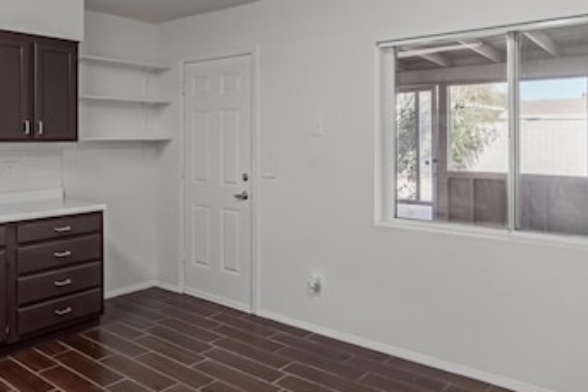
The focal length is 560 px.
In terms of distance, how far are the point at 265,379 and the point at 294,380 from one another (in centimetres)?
17

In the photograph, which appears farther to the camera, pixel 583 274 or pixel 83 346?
pixel 83 346

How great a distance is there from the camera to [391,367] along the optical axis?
351 cm

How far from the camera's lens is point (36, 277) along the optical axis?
152 inches

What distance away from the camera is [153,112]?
5.19m

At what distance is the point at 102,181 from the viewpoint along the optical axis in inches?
191

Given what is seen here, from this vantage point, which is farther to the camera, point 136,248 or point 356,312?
point 136,248

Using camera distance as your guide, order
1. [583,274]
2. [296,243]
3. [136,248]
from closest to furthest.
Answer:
[583,274]
[296,243]
[136,248]

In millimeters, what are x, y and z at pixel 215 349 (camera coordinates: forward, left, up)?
(3784, 506, -985)

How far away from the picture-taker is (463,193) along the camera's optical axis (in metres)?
3.44

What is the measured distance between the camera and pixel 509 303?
316 cm

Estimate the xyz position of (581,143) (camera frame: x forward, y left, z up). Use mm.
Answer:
(2928, -1527, 281)

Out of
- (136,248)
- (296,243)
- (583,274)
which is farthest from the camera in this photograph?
(136,248)

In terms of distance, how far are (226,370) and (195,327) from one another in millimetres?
811

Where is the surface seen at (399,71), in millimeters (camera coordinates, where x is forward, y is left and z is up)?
(3651, -706, 833)

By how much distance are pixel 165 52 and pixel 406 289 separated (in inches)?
120

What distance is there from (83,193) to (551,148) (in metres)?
3.59

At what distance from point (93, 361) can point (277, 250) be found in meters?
1.46

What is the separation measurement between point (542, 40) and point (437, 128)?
2.66 feet

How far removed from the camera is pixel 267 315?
4432 millimetres

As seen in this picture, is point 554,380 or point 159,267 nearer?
point 554,380

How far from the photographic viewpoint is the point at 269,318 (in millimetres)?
4402

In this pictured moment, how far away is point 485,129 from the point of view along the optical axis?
10.8 ft
